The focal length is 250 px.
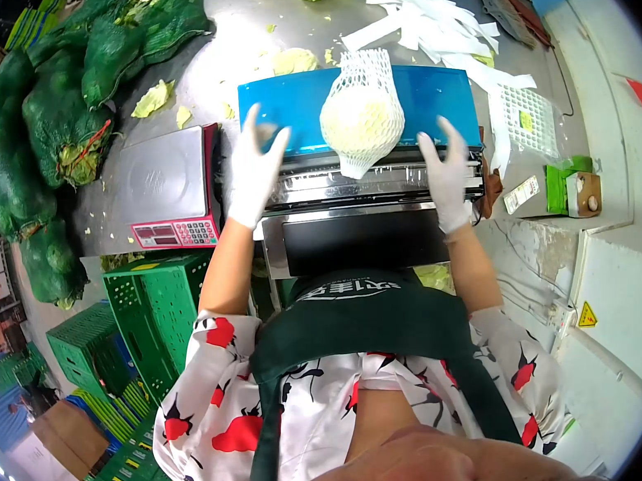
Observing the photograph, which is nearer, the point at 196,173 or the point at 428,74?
the point at 428,74

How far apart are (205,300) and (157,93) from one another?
27.06 inches

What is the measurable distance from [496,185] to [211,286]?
692mm

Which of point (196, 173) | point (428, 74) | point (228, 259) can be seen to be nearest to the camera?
point (228, 259)

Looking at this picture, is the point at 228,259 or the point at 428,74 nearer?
the point at 228,259

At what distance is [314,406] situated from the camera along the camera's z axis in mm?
179

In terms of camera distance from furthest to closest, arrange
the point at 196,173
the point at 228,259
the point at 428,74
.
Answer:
the point at 196,173 > the point at 428,74 > the point at 228,259

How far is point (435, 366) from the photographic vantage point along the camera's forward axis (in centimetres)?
19.5

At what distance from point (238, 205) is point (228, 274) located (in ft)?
0.337

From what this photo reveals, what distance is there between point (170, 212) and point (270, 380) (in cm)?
50.2

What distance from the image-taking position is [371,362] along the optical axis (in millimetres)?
204

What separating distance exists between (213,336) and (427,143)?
382 mm

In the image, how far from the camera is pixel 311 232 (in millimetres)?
543

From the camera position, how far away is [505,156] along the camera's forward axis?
533mm

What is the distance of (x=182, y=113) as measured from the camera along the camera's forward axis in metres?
0.585

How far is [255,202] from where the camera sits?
35.1 cm

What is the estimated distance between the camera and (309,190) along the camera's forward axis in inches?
23.23

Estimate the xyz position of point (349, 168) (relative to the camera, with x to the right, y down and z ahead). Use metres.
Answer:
(0.048, -0.118, 0.403)

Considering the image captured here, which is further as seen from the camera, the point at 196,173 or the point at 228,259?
the point at 196,173

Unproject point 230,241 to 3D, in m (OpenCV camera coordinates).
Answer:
(-0.135, 0.001, 0.360)

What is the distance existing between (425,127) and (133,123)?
2.774 feet

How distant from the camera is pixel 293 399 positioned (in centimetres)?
18.4

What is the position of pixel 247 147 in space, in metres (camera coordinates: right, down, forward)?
(-0.104, -0.134, 0.335)
